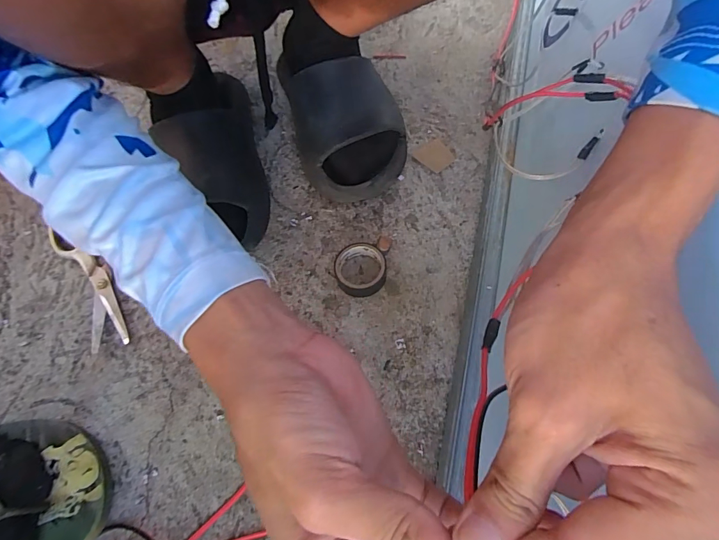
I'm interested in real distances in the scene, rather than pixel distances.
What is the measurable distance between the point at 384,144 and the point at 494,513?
368 millimetres

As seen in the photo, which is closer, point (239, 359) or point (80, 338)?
point (239, 359)

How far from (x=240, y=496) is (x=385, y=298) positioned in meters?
0.21

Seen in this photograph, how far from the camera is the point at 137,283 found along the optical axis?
7.95 inches

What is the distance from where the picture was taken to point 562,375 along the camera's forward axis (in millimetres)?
120

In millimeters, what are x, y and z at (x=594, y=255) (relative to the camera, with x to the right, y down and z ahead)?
(75, -5, 129)

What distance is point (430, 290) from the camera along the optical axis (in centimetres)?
39.4

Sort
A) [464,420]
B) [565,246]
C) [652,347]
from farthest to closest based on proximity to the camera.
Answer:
[464,420]
[565,246]
[652,347]

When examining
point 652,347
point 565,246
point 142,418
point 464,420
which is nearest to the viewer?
point 652,347

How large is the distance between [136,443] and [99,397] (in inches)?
2.34

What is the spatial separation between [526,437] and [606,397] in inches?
1.02

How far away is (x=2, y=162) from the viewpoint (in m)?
0.23

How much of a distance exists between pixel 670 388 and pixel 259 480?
136 mm

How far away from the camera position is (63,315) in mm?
406

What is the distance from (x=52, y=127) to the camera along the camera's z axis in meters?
0.23

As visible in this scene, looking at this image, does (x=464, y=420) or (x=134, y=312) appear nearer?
(x=464, y=420)

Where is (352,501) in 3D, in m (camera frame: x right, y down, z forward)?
(-0.002, 0.078, 0.136)

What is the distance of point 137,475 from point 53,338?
0.17 meters

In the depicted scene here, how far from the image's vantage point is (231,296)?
195 millimetres

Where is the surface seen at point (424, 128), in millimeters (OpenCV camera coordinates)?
(79, -173, 493)

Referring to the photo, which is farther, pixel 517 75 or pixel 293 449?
pixel 517 75

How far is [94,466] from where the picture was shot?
0.33 m

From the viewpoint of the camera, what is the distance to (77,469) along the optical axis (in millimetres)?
325
